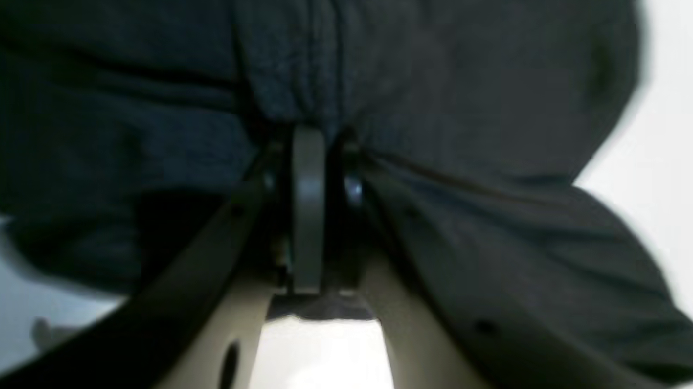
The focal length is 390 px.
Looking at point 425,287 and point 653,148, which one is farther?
point 653,148

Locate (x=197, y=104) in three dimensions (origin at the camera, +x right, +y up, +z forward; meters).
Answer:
(-0.057, 0.035, 0.144)

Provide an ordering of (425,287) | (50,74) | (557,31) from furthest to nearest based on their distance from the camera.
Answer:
(557,31), (50,74), (425,287)

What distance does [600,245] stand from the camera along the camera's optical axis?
7.34 inches

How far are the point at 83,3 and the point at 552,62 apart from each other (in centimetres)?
19.2

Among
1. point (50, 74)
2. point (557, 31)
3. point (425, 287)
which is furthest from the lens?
point (557, 31)

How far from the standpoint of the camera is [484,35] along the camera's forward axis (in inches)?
6.70

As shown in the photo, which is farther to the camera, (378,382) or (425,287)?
(378,382)

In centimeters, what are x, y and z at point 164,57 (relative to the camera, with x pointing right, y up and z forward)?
(-6.8, 5.1, 13.8)

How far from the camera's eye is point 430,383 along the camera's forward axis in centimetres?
6.5

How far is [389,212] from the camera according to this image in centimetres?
8.4

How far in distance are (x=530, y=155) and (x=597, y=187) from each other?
49mm

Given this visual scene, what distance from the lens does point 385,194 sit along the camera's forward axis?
89 millimetres

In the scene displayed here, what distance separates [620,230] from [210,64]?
0.197 meters

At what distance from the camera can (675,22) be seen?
0.205 metres

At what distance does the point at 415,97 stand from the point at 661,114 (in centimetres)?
14.2

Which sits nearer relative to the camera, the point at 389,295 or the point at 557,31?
the point at 389,295

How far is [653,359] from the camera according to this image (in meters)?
0.200

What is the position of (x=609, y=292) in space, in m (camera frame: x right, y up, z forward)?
(0.124, -0.046, 0.191)

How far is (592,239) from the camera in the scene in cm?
18.5

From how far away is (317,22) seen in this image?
0.142 meters

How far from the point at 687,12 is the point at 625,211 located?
0.351 ft

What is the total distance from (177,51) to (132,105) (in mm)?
26
